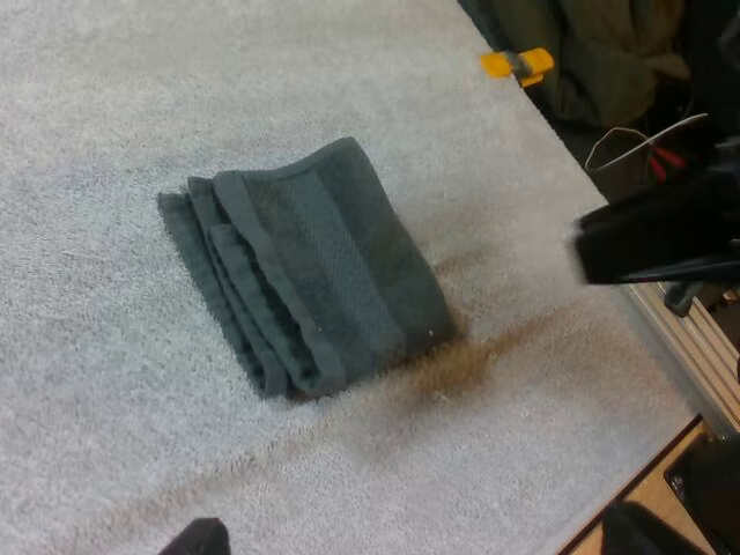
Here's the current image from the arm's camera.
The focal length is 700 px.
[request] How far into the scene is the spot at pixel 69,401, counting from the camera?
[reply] The spot at pixel 69,401 has a depth from the camera of 0.308 m.
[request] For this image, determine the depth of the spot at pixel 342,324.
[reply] The spot at pixel 342,324 is at a depth of 0.401 m.
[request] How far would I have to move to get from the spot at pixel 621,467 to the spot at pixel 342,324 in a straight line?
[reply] A straight line from the spot at pixel 621,467 to the spot at pixel 342,324 would be 0.224 m long.
